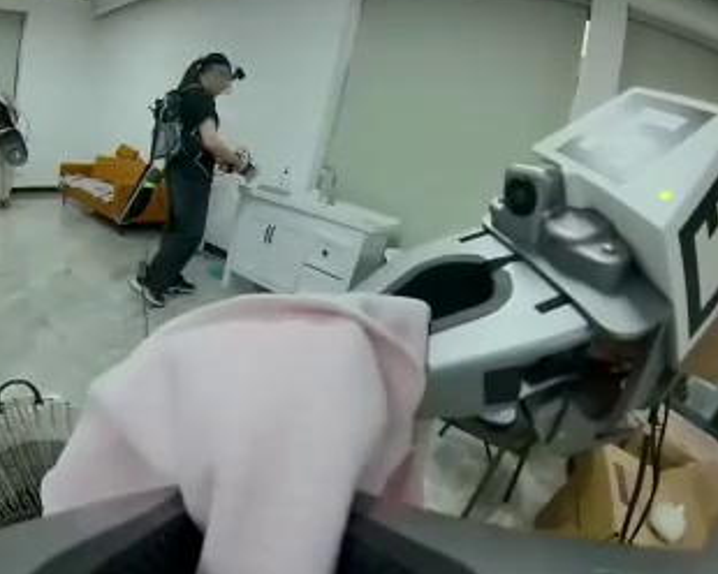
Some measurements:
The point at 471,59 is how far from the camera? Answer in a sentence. As far as I can tell, the point at 471,59 is 7.5 ft from the camera.
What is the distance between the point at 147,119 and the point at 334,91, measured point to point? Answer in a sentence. The direct distance between the point at 147,119 and the point at 334,91 works out to 8.0 ft.
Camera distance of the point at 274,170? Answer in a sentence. The z-distance from the camera to the point at 274,170 is 9.3 ft.
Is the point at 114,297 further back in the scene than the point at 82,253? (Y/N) N
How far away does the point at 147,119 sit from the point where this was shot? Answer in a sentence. The range from the camera to the point at 147,119 is 11.2 ft.
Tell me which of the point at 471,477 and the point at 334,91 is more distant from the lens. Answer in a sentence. Comparing the point at 471,477 with the point at 334,91, the object at greater depth is the point at 334,91.
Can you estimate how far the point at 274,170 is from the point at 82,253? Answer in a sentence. Going straight from the point at 82,253 to the point at 274,170 covers 5.9 ft.
